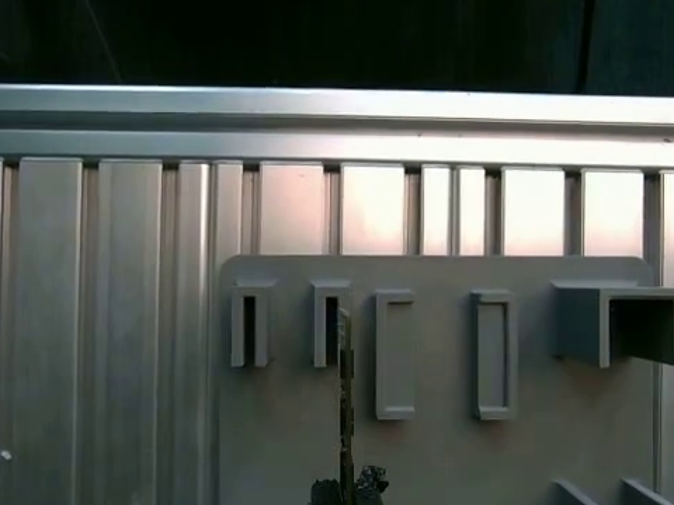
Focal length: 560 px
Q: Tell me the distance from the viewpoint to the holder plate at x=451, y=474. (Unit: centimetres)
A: 26.4 cm
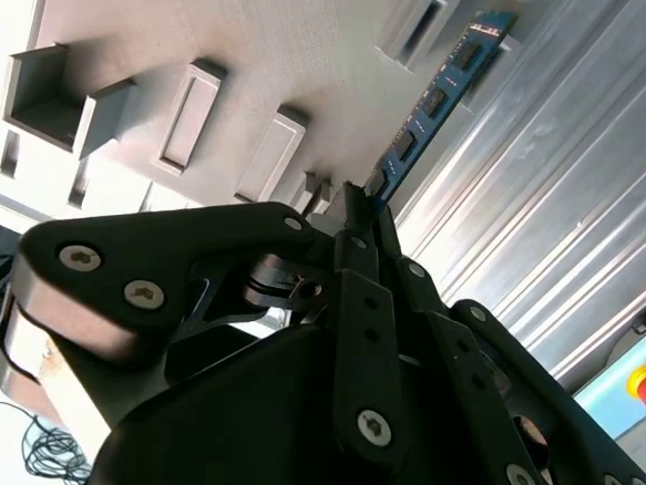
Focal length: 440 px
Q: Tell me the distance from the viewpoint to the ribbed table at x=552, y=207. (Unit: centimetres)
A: 26.4 cm
